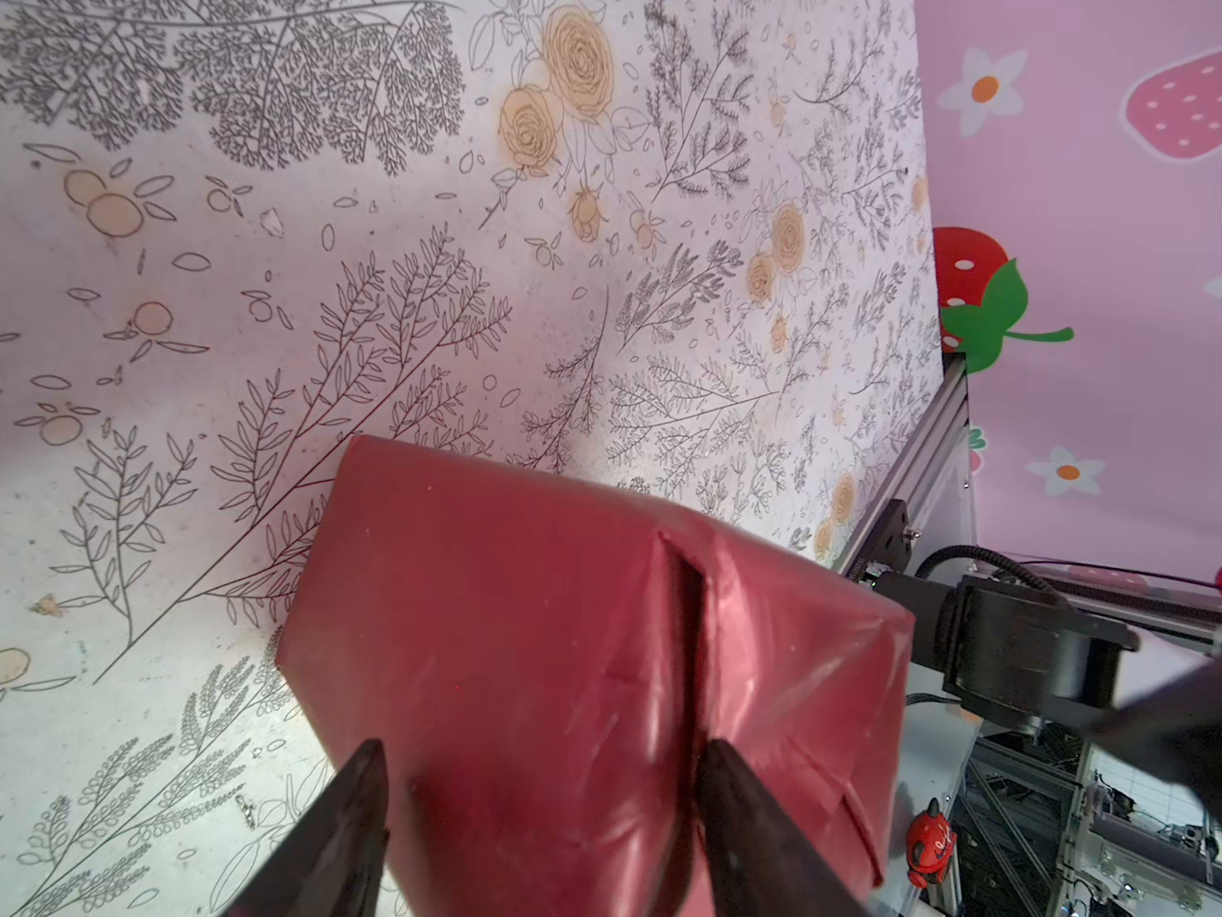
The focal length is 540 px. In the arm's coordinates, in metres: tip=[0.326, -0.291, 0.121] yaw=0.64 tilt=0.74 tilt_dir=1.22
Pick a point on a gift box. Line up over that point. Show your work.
Gift box: pixel (545, 628)
Going straight down, the gripper lands at: (541, 772)
Offset right in the picture ≈ 0.000 m
Offset up in the picture ≈ 0.025 m
Picture right, in the arm's axes = (cos(yaw), sin(yaw)) = (cos(0.64), sin(0.64)) = (0.802, 0.597)
Picture up, in the arm's axes = (-sin(yaw), cos(yaw)) = (-0.597, 0.802)
Move = offset right × picture right + offset up × picture up = 0.000 × (0.802, 0.597) + 0.025 × (-0.597, 0.802) = (-0.015, 0.020) m
New position = tip + move = (0.326, -0.291) + (-0.015, 0.020) = (0.311, -0.271) m
Length of the move = √((-0.015)² + 0.020²) = 0.025 m
Lined up already (within 0.02 m)? 0.025 ≥ 0.02, so no
